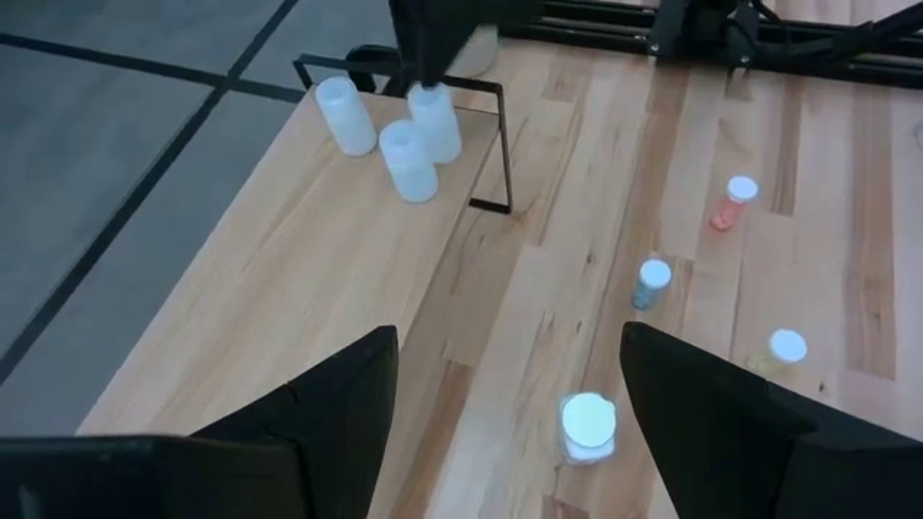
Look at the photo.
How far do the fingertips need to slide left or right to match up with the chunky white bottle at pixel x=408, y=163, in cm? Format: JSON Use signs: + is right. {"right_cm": -5}
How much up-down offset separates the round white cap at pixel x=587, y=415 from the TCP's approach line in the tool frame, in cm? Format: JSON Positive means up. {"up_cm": -17}
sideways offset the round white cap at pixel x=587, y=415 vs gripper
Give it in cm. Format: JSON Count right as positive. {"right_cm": 8}
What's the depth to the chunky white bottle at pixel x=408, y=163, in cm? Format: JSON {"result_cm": 34}
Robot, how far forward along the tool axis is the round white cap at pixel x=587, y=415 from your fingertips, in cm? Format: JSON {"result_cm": 19}
